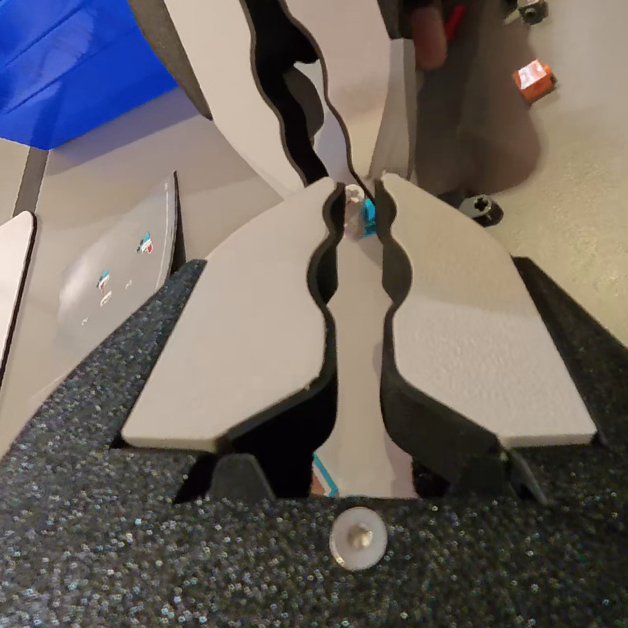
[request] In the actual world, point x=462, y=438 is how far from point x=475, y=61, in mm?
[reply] ~157 mm
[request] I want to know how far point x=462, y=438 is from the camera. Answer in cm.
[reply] I'd estimate 6.9 cm.
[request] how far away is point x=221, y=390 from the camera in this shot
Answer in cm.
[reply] Depth: 7.5 cm.
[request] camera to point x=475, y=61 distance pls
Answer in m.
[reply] Looks like 0.165 m.
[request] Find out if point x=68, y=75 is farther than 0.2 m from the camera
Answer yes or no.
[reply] yes
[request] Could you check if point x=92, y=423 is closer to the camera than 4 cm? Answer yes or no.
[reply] no
